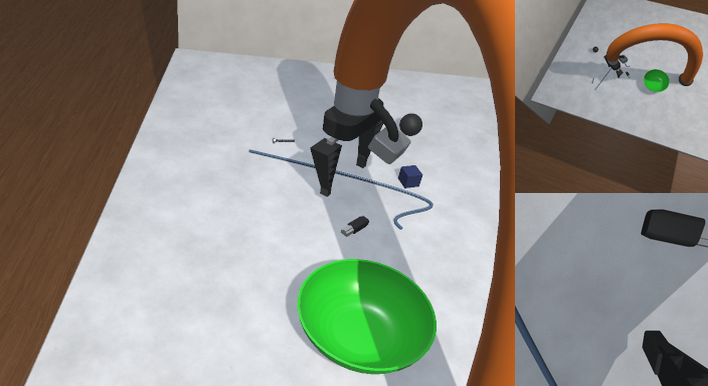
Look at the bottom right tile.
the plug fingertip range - 90 mm.
